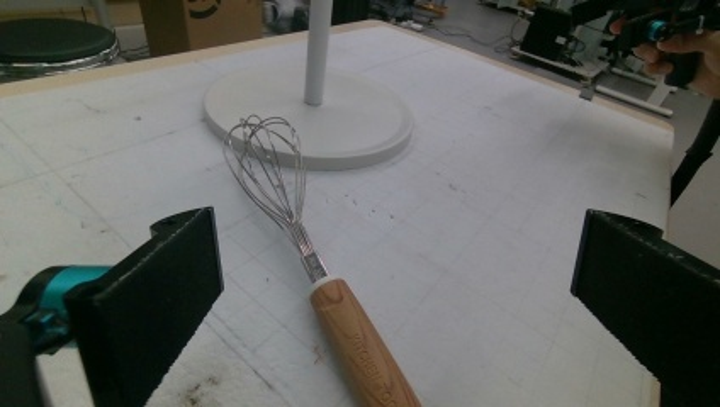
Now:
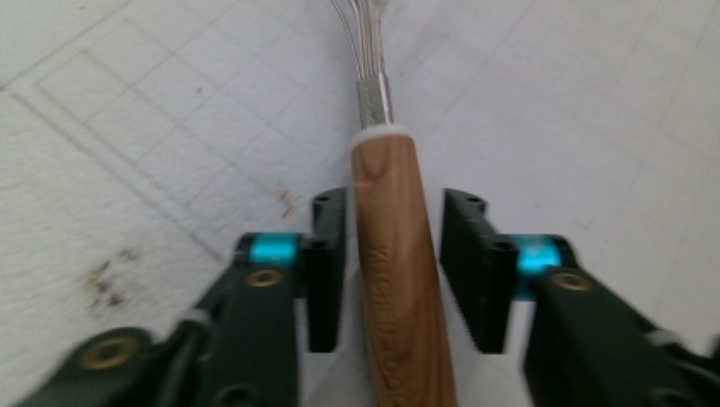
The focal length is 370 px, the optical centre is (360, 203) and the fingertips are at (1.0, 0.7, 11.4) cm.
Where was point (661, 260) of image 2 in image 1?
out of view
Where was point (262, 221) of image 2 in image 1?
[301, 365]
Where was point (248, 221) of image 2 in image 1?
[292, 364]
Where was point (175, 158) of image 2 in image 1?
[249, 320]
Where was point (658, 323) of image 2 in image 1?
out of view
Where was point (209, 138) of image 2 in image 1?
[271, 308]
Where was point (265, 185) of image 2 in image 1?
[304, 341]
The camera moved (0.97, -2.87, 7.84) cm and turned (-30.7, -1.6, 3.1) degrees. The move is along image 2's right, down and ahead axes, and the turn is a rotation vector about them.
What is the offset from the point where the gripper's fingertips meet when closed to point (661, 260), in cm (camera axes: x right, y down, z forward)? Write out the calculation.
In image 1: out of view, so can't triangulate
Depth ≈ 12.9 cm
Right of the camera = (x - centre x) * depth / focal length = (661 - 360) * 12.9 / 370 = 10.5 cm
Down from the camera = (y - centre y) * depth / focal length = (260 - 203) * 12.9 / 370 = 2.0 cm
From the fingertips = (right, down, depth) - fingertips = (10.5, 2.0, 12.9) - (1.0, 0.7, 11.4) = (9.5, 1.3, 1.5) cm
Between the fingers? no
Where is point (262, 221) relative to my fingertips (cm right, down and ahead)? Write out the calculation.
In image 1: (301, 365)
Lens distortion: small
Corrected for the turn = (301, 365) rotated by (30.7, 1.6, -3.1) degrees = (319, 160)
Shift in y = 160 - 221 = -61 px
Pixels from centre = 160 - 203 = -43 px
Depth = (focal length * move down - pixels from centre * move ahead) / shift = (370 * (-2.87) - (-43) * 7.84) / (-61) = (-1061.9 - (-337.12)) / (-61) = -724.78 / (-61) = 11.9 cm
Right of the camera = (x - centre x) * depth / focal length = (262 - 360) * 11.9 / 370 = -3.2 cm
Down from the camera = (y - centre y) * depth / focal length = (221 - 203) * 11.9 / 370 = 0.6 cm
From the fingertips = (right, down, depth) - fingertips = (-3.2, 0.6, 11.9) - (1.0, 0.7, 11.4) = (-4.2, -0.1, 0.5) cm
Between the fingers? maybe
